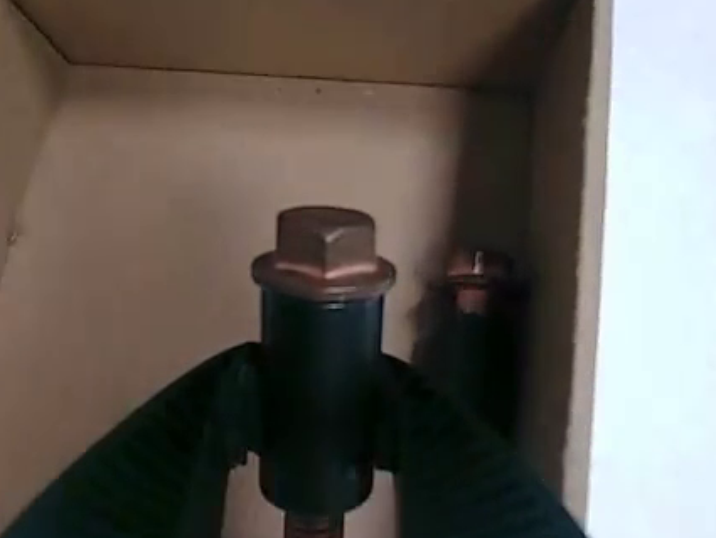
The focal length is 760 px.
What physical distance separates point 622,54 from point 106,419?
165 millimetres

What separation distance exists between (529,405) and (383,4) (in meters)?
0.100

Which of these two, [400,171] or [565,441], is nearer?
[565,441]

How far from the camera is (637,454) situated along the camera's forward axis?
0.178 metres

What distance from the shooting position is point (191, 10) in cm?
19.5

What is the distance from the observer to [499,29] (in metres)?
0.187

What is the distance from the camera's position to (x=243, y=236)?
20.3cm

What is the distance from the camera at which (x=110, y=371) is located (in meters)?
0.197

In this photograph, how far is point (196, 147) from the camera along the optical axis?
0.694ft

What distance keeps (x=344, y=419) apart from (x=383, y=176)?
93 mm

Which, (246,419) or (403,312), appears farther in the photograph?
(403,312)

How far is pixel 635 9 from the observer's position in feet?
0.686

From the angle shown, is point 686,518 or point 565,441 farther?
point 686,518

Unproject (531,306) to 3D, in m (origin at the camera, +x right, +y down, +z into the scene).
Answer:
(0.040, 0.009, 0.181)

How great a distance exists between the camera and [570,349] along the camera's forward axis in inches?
5.74

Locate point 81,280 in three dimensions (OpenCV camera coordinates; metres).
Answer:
(-0.075, 0.003, 0.204)

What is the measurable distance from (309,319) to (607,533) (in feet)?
0.323

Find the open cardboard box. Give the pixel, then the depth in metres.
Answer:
(280, 10), 0.191 metres
